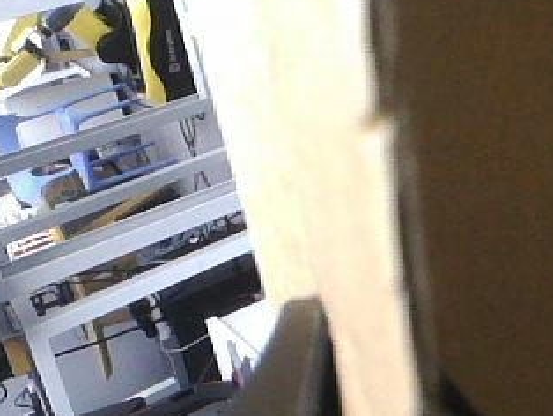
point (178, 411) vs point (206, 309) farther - Point (206, 309).
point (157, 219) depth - 1.9 m.
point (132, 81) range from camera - 3.6 m.
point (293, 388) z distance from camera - 0.1 m.
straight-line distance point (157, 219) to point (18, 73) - 1.7 m.
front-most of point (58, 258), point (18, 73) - Point (58, 258).
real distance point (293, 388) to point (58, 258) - 1.7 m.
